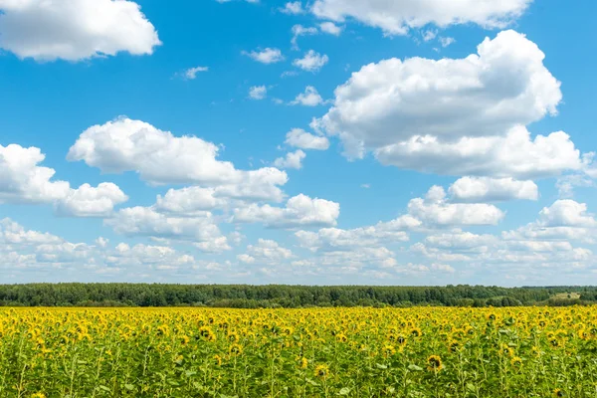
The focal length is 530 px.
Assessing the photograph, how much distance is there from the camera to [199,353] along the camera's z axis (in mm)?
12539

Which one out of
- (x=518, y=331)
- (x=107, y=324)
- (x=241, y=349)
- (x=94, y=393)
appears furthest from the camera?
(x=107, y=324)

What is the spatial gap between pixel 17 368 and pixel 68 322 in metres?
6.76

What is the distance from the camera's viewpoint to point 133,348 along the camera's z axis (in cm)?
1507

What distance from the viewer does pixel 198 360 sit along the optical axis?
482 inches

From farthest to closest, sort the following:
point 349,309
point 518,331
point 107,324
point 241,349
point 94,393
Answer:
point 349,309 → point 107,324 → point 518,331 → point 241,349 → point 94,393

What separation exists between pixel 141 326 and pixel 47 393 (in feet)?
17.8

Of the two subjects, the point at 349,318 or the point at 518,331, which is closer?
the point at 518,331

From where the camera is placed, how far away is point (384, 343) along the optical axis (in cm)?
1678

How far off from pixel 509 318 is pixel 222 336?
31.4ft

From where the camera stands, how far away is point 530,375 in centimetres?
1299

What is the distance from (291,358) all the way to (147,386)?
3.60m

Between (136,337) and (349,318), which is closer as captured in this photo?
(136,337)

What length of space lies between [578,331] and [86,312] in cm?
2417

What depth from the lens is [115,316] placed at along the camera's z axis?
1039 inches

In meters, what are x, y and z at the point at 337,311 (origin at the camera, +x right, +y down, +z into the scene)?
(2.16, 6.21, 29.31)

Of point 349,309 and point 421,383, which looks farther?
point 349,309

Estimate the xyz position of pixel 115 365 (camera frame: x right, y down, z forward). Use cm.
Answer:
(-476, 434, 1388)

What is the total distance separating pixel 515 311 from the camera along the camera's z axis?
2744 cm

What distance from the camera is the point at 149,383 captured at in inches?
509

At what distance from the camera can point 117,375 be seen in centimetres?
1394

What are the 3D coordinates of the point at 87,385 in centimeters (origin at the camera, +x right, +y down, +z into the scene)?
(-517, 456, 1303)

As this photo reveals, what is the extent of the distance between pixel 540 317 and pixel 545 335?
14.2ft
